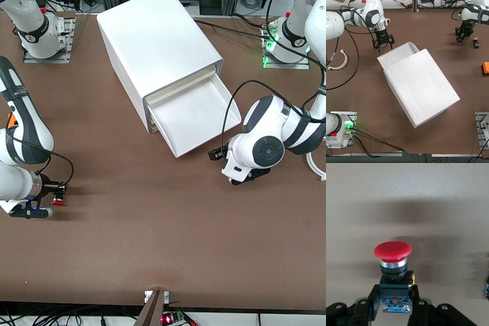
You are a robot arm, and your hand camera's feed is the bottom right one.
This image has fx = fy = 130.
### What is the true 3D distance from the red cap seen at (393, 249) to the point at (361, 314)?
roughly 0.069 m

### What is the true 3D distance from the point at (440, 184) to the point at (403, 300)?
roughly 0.146 m

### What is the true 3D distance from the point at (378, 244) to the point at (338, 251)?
roughly 0.069 m

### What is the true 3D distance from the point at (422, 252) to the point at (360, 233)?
roughly 0.097 m

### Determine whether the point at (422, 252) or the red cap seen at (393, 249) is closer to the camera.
The red cap seen at (393, 249) is nearer.

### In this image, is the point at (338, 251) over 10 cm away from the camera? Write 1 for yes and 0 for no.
1

